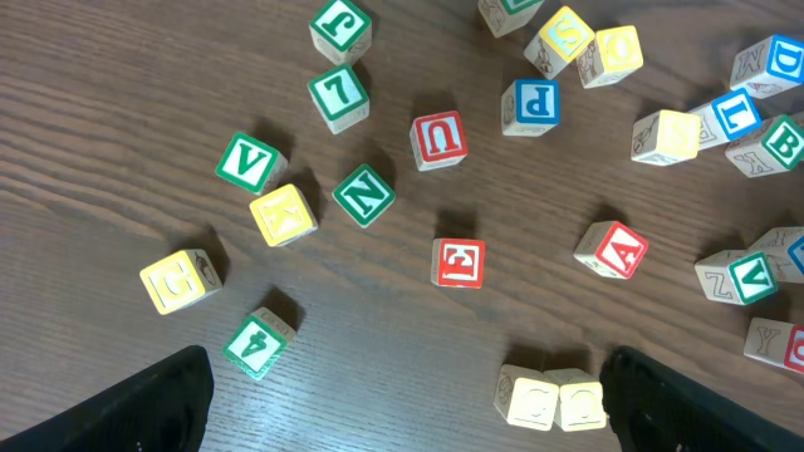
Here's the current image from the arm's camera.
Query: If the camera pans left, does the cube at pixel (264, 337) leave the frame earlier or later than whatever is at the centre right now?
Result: Later.
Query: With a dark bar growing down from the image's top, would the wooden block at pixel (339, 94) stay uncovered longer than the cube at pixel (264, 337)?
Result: No.
